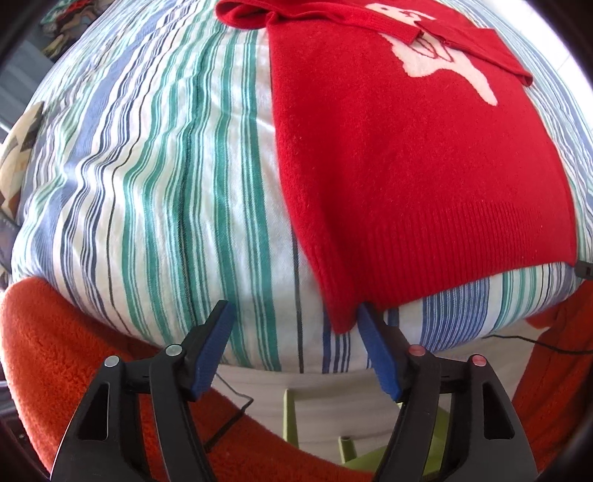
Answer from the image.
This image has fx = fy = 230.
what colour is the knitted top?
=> it's red.
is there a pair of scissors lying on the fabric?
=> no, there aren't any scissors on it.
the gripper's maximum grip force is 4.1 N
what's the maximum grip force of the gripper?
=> 4.1 N
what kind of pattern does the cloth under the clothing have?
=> it has stripes.
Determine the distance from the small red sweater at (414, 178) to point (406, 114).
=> roughly 53 mm
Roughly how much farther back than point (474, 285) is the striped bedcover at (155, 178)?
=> roughly 20 mm
